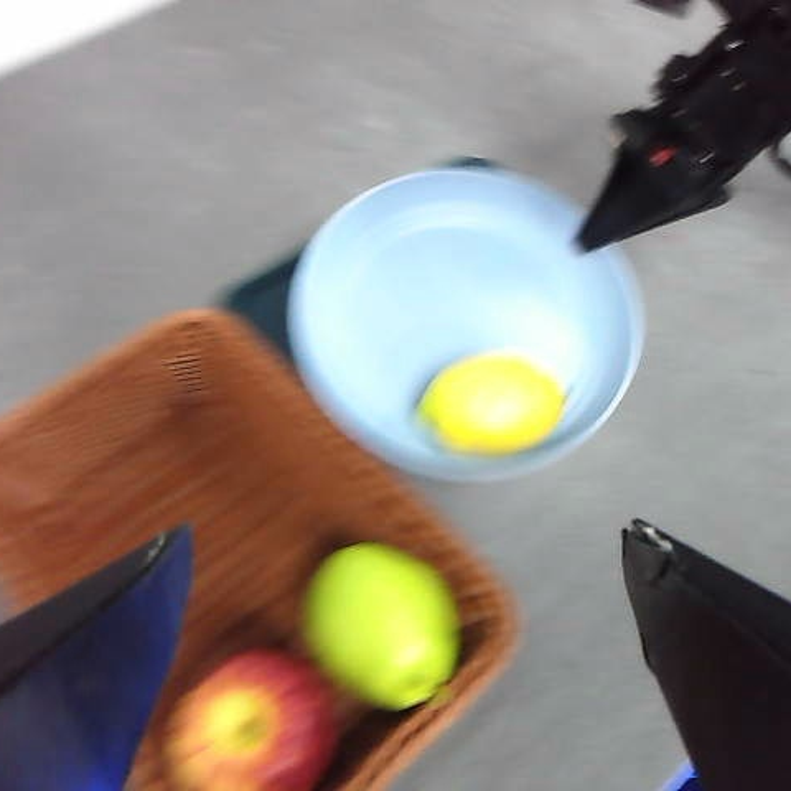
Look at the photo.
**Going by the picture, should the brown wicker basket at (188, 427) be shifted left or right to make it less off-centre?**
right

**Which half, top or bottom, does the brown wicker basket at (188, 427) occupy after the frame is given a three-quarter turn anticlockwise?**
top

